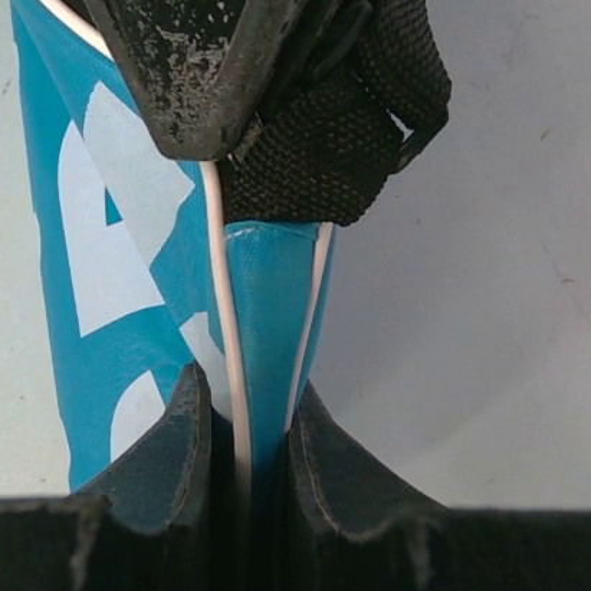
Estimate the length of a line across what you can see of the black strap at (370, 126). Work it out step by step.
Physical span ~ 2.1 cm
Edge pixels: (310, 83), (413, 157)
Span in pixels = sqrt((413 - 310)**2 + (157 - 83)**2) = 127 px
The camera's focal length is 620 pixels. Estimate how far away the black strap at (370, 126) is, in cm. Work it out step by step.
Distance = focal length * physical span / span in pixels = 620 * 2.1 / 127 = 10.3 cm
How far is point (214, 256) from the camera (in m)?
0.097
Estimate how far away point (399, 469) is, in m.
0.335
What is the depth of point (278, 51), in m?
0.082
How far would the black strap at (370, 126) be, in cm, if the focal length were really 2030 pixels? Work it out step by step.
Distance = focal length * physical span / span in pixels = 2030 * 2.1 / 127 = 33.6 cm
